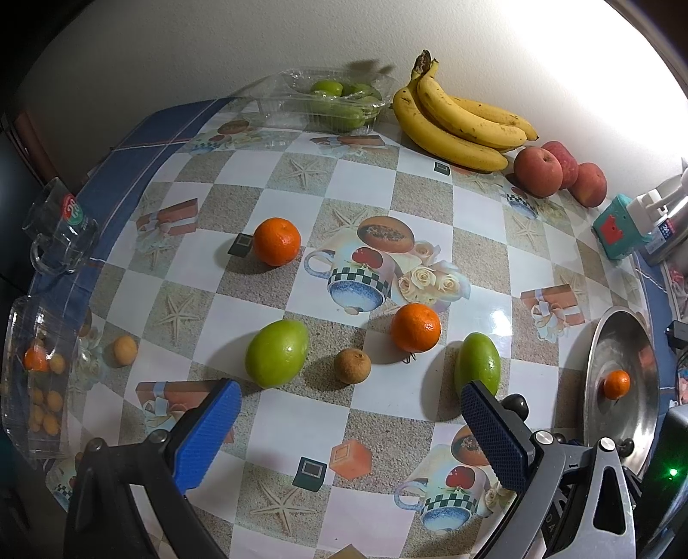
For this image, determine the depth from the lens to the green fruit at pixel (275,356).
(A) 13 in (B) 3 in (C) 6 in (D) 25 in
(C) 6 in
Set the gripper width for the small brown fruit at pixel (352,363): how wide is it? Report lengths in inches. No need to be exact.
1 in.
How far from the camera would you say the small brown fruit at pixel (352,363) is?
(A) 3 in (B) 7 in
(B) 7 in
